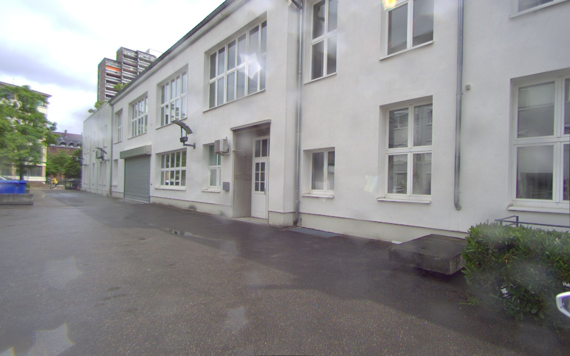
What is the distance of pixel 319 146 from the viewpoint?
9.25 m

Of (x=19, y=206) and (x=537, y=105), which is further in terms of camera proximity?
(x=19, y=206)

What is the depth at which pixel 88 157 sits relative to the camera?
34745 mm

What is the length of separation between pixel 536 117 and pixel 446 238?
3.89 metres

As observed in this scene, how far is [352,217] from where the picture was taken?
8.26 meters

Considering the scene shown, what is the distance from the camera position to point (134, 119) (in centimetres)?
2246

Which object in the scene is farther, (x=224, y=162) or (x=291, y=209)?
(x=224, y=162)

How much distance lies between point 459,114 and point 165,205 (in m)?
14.8

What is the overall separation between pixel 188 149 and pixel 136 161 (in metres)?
9.00

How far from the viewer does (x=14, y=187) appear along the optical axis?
17866mm

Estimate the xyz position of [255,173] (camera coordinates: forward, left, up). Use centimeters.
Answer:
(1245, 134, 26)

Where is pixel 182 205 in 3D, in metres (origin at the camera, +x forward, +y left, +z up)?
(15.39, 5.53, -1.26)

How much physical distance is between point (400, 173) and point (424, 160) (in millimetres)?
1989

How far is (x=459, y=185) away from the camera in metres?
6.28

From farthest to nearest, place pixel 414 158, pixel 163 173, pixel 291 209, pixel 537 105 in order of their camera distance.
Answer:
pixel 163 173, pixel 291 209, pixel 414 158, pixel 537 105

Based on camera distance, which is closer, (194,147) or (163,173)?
(194,147)

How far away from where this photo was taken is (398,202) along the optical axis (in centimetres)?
725

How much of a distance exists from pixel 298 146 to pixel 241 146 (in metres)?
3.23

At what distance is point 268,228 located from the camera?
9.91m

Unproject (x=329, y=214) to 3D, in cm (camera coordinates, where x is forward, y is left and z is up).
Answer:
(889, -130, -102)

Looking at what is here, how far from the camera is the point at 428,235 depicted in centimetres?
656

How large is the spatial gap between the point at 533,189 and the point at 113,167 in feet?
97.7

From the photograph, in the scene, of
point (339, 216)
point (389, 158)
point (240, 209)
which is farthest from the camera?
point (240, 209)
